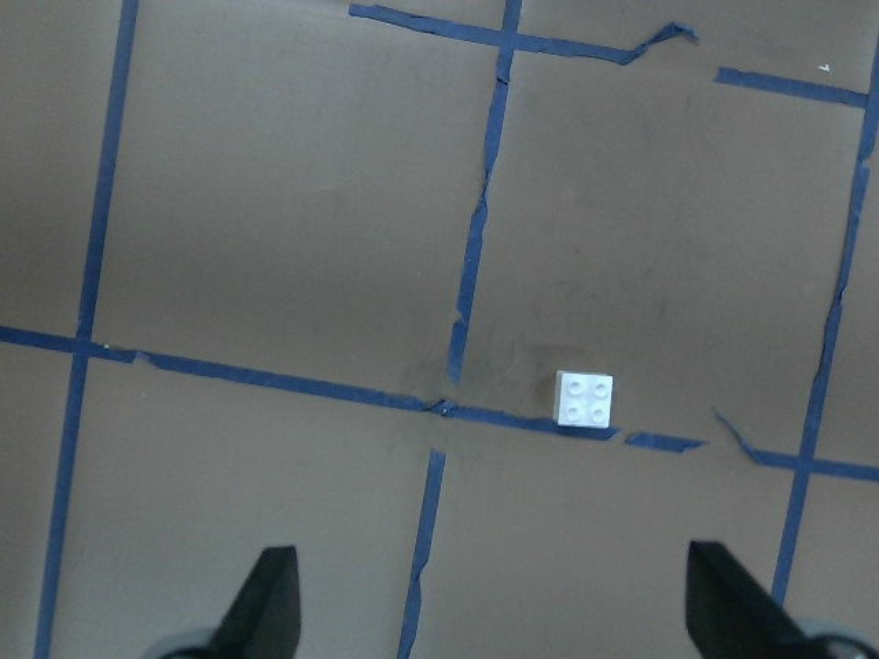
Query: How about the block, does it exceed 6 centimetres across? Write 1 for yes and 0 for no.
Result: 0
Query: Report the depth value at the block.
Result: 39.6 centimetres
